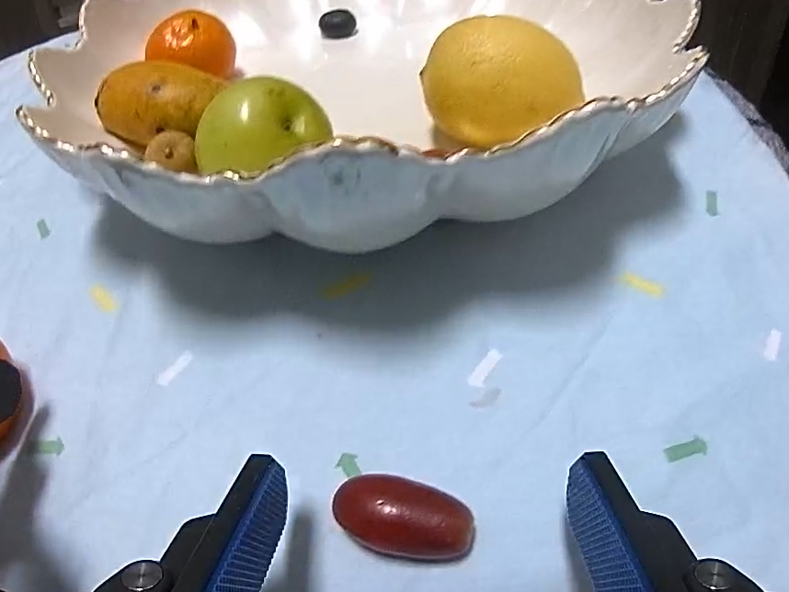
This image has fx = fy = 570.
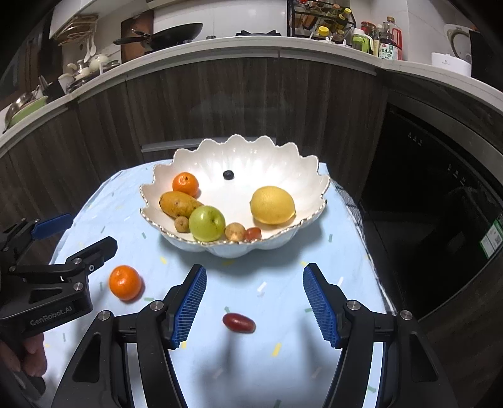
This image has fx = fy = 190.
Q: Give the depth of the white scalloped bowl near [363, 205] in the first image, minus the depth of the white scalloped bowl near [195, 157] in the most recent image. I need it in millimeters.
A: -222 millimetres
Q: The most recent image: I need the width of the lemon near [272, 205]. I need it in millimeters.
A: 61 millimetres
